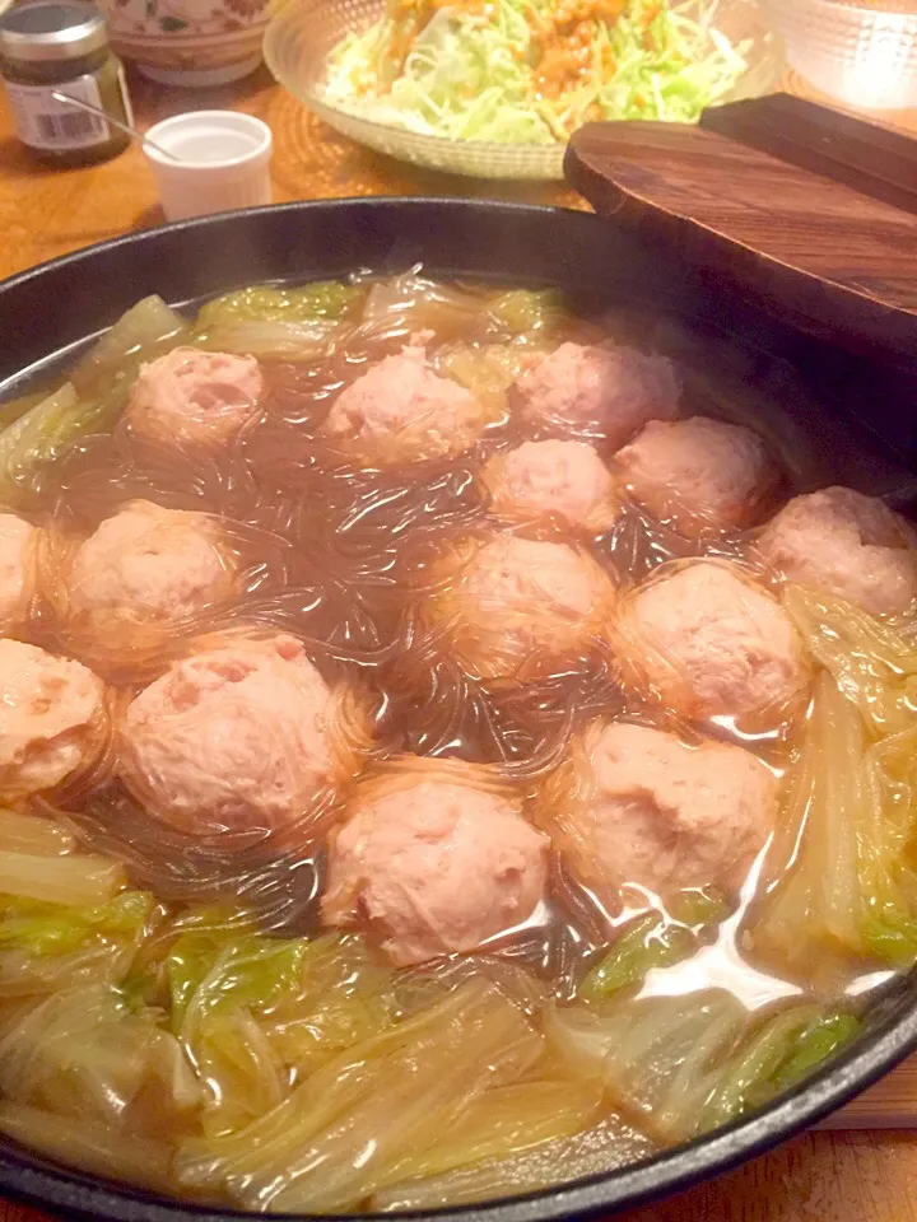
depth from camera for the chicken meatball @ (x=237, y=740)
26.3 centimetres

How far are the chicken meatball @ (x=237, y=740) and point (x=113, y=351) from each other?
13.2 centimetres

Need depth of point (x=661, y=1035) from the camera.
24.4 centimetres

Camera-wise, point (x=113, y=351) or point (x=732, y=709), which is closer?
point (x=732, y=709)

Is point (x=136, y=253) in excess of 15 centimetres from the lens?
yes

